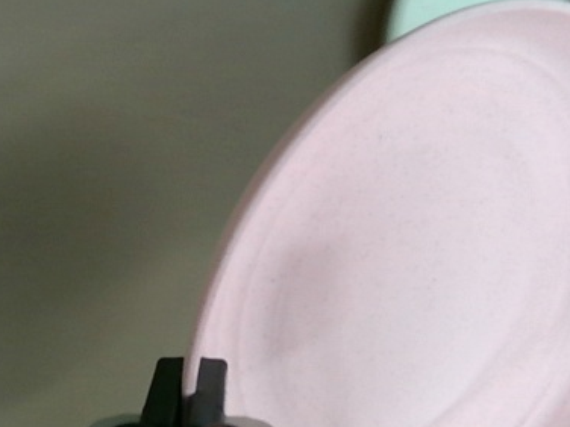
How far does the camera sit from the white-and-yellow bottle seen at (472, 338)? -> white-and-yellow bottle not visible
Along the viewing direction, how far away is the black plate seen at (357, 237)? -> not in view
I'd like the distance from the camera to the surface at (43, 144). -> approx. 0.350 m
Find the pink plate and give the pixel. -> (464, 264)
